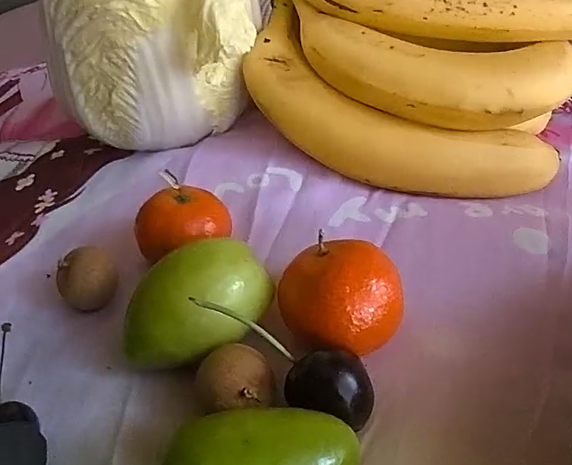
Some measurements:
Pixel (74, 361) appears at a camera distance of 152 millimetres.
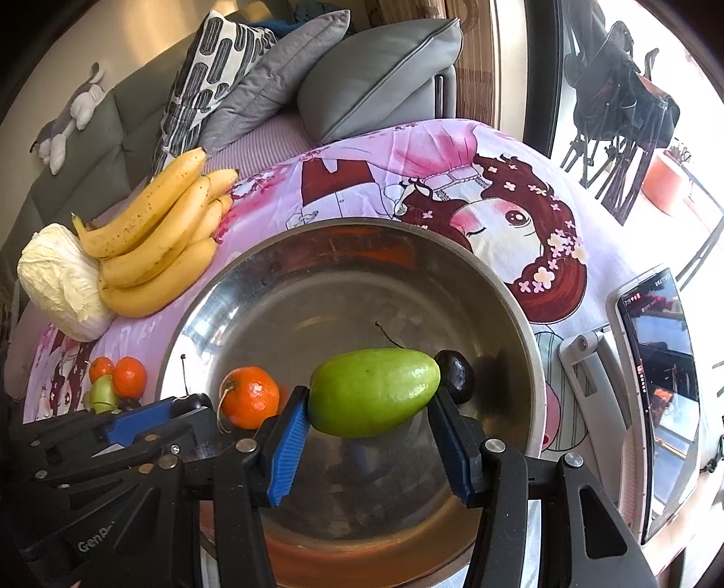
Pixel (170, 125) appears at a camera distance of 337 millimetres.
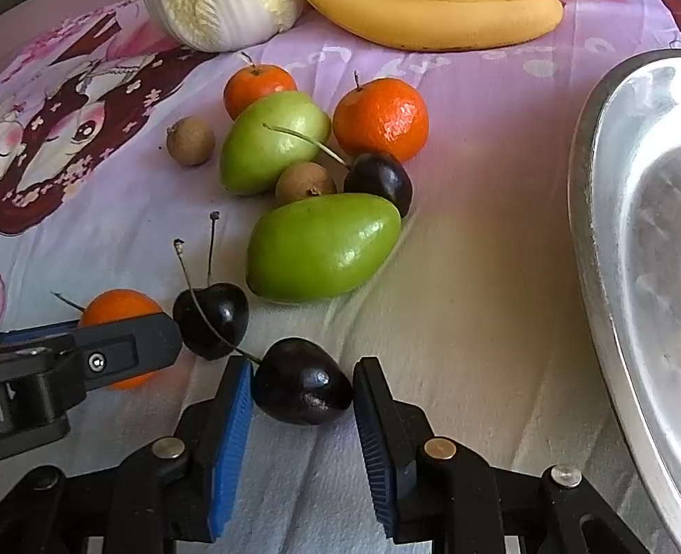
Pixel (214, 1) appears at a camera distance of 208 millimetres.
